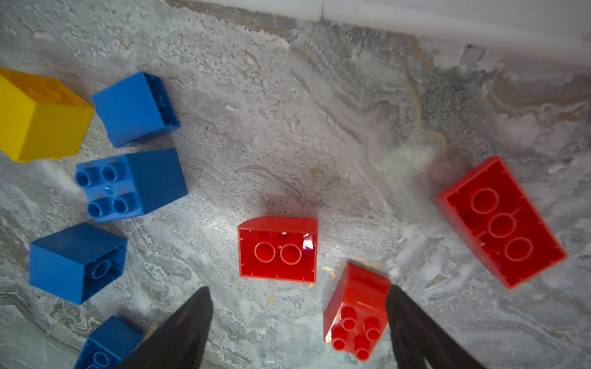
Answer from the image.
(1) Camera-to-red brick @ (356, 314) range?
Solution: 0.133 metres
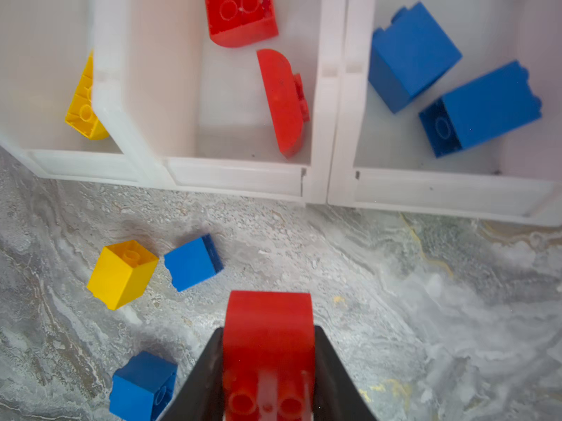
(2) Camera-to-round-topped red brick @ (268, 309) range?
Solution: 0.087 metres
